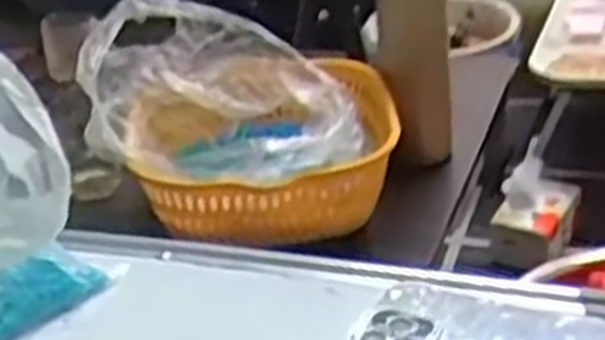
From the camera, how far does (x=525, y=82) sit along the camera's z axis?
1.68 metres

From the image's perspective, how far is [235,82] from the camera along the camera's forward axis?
3.154ft

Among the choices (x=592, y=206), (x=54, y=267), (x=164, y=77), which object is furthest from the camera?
(x=592, y=206)

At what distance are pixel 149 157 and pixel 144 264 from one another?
14.8 centimetres

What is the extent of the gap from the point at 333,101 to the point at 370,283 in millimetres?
273

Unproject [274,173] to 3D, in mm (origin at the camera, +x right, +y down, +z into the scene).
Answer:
(-22, 3, 848)

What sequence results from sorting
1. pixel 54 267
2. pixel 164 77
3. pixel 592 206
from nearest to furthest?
pixel 54 267, pixel 164 77, pixel 592 206

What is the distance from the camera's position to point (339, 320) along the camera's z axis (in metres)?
0.64

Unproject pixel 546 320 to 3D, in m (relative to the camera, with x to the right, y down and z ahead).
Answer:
(0.136, 0.084, 0.607)

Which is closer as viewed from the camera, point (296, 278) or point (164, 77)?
point (296, 278)

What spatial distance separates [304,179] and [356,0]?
35.9 centimetres

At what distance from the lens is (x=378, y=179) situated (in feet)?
2.86

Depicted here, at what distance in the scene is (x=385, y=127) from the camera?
2.879 feet

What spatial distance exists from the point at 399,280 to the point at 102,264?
0.617ft

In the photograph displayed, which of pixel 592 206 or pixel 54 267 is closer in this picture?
pixel 54 267

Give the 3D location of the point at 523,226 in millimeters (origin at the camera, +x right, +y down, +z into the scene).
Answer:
(297, 76, 1469)

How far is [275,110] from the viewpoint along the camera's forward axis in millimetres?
985

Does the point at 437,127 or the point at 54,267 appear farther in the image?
the point at 437,127

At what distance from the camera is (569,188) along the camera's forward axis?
4.950 feet

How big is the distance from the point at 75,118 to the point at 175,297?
363 millimetres

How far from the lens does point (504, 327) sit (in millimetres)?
604

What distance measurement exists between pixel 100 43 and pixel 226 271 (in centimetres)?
31.3

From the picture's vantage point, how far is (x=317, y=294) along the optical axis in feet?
2.18
